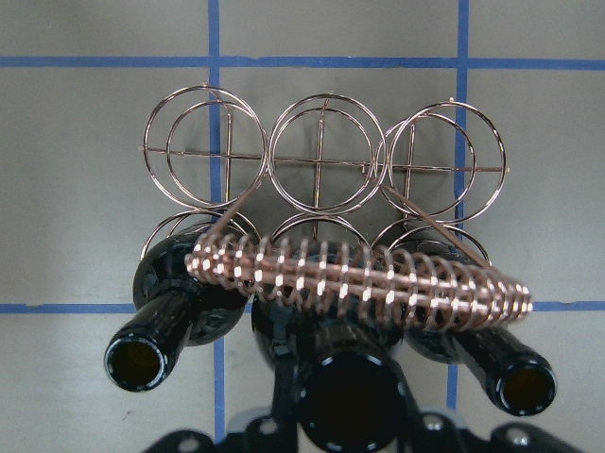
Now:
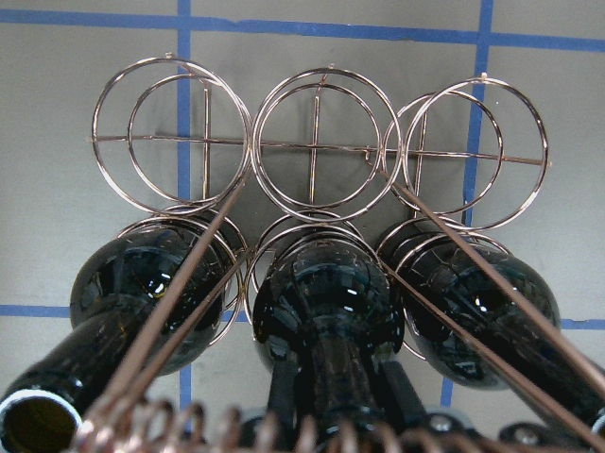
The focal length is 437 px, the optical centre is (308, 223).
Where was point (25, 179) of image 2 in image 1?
[82, 194]
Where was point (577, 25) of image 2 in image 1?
[541, 48]
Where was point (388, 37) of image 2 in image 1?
[382, 65]
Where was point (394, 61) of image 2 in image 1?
[388, 85]
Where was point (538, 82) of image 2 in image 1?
[511, 97]
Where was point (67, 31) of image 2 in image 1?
[119, 72]
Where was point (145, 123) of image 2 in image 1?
[183, 141]
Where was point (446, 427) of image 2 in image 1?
on the gripper
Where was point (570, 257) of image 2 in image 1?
[552, 246]
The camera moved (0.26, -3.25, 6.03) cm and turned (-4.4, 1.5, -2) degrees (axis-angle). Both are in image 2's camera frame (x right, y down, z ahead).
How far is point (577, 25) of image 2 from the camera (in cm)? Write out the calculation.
In image 1: (541, 48)
Lens distortion: small
Corrected for the turn = (541, 48) rotated by (4.4, -1.5, 2) degrees = (541, 19)
Disparity in x = 541 - 577 = -36 px
Pixels from centre = 541 - 308 = 233 px
Depth = (focal length * move right - pixels from centre * move ahead) / disparity = (437 * 0.26 - 233 * 6.03) / (-36) = (113.62 - 1404.99) / (-36) = -1291.37 / (-36) = 35.9 cm
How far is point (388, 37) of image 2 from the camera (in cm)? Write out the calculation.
In image 1: (382, 65)
Lens distortion: small
Corrected for the turn = (382, 65) rotated by (4.4, -1.5, 2) degrees = (379, 29)
Disparity in x = 379 - 388 = -9 px, too small to triangulate
Estimated depth ~ 34.9 cm
